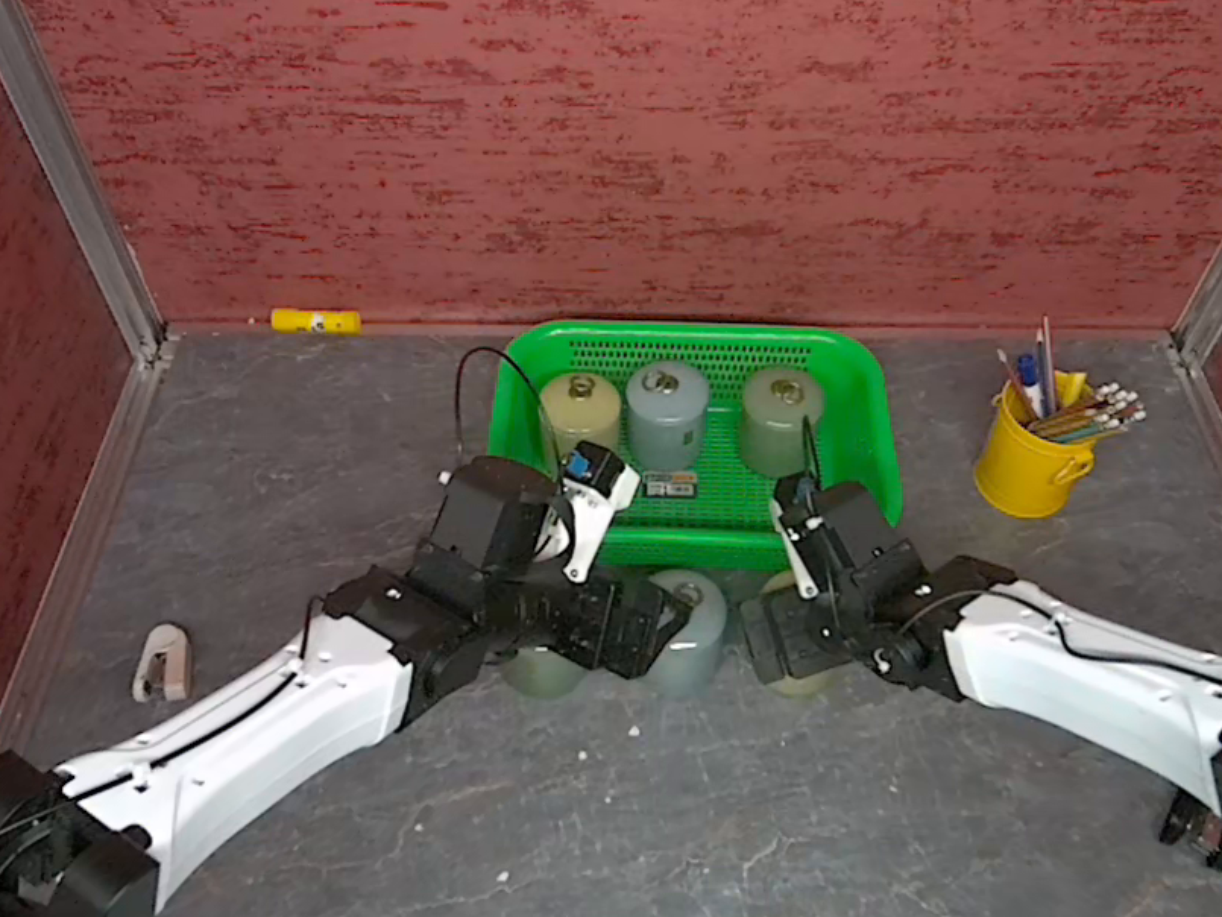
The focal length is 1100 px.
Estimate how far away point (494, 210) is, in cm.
113.9
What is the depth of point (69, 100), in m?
1.040
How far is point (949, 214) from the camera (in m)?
1.147
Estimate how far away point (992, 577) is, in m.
0.660
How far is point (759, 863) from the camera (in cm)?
86.8
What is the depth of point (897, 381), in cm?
119.8
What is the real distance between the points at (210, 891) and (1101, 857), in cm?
70.1
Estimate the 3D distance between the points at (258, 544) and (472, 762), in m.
0.316
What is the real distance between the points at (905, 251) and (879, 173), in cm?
11.5
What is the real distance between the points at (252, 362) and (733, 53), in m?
0.609
